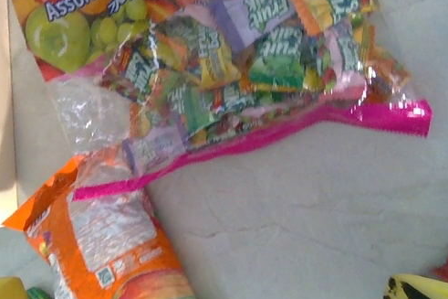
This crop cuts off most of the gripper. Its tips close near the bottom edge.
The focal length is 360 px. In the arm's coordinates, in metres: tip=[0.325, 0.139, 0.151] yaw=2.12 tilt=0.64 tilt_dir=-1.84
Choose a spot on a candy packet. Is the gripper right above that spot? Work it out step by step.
Candy packet: at (222, 57)
Spot straight below the gripper: (307, 214)
Offset right in the image: about -0.032 m
Offset up in the image: about 0.086 m
Image right, in the arm's axes = (cos(yaw), sin(yaw)) = (cos(2.12), sin(2.12)) = (-0.522, 0.853)
Image up, in the arm's axes = (-sin(yaw), cos(yaw)) = (-0.853, -0.522)
Move = offset right * image right + offset up * image up = -0.032 * (-0.522, 0.853) + 0.086 * (-0.853, -0.522) = (-0.057, -0.072) m
Goal = tip + move = (0.325, 0.139) + (-0.057, -0.072) = (0.268, 0.067) m
Distance to move = sqrt((-0.057)^2 + (-0.072)^2) = 0.092 m
Lined up (within 0.02 m)? 0.092 >= 0.02, so no
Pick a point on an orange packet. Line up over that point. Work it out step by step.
Orange packet: at (116, 259)
Spot straight below the gripper: (307, 214)
Offset right in the image: about -0.119 m
Offset up in the image: about -0.033 m
Image right, in the arm's axes = (cos(yaw), sin(yaw)) = (cos(2.12), sin(2.12)) = (-0.522, 0.853)
Image up, in the arm's axes = (-sin(yaw), cos(yaw)) = (-0.853, -0.522)
Move = offset right * image right + offset up * image up = -0.119 * (-0.522, 0.853) + (-0.033) * (-0.853, -0.522) = (0.090, -0.084) m
Goal = tip + move = (0.325, 0.139) + (0.090, -0.084) = (0.415, 0.055) m
Distance to move = sqrt(0.090^2 + (-0.084)^2) = 0.123 m
Lined up before moving (within 0.02 m)? 0.123 >= 0.02, so no
